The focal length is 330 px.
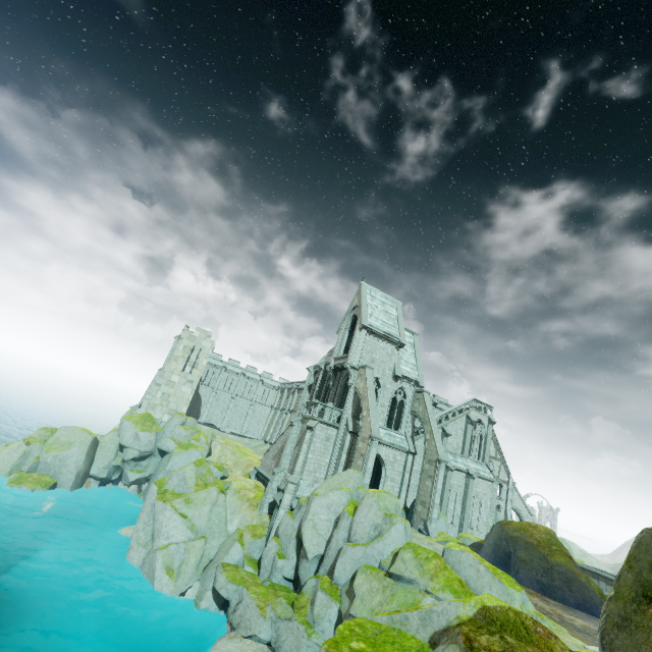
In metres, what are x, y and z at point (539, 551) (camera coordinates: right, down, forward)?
(12.94, 13.68, 19.77)

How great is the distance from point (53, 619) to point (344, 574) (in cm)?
1714

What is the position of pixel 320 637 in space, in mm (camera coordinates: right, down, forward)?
(-273, 15141, 15859)

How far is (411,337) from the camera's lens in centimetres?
3684

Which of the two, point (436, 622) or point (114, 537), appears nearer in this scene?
point (436, 622)

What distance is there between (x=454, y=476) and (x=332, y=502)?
17.4m

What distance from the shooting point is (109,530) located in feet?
93.2

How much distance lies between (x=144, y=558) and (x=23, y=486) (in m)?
16.6

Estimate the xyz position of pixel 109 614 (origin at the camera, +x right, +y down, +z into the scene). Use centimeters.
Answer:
(-1305, 1741, 1966)

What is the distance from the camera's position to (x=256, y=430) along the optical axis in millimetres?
60594

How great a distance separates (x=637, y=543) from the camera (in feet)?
13.6

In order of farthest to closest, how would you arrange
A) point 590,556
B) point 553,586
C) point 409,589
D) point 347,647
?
1. point 590,556
2. point 553,586
3. point 409,589
4. point 347,647

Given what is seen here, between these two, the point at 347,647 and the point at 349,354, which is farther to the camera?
the point at 349,354

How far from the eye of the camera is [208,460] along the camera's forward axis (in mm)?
40312

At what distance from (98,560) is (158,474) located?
43.5 ft

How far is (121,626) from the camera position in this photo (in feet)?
62.7

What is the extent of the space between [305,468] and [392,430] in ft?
29.9

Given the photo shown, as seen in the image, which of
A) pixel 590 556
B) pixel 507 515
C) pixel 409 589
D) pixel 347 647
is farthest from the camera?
pixel 590 556

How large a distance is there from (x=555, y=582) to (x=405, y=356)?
66.5ft

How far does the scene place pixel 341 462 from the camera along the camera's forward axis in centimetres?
2730

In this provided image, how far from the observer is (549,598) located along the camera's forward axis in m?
17.9

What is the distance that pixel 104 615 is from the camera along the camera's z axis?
19484 millimetres

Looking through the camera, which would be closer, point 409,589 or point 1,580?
point 409,589
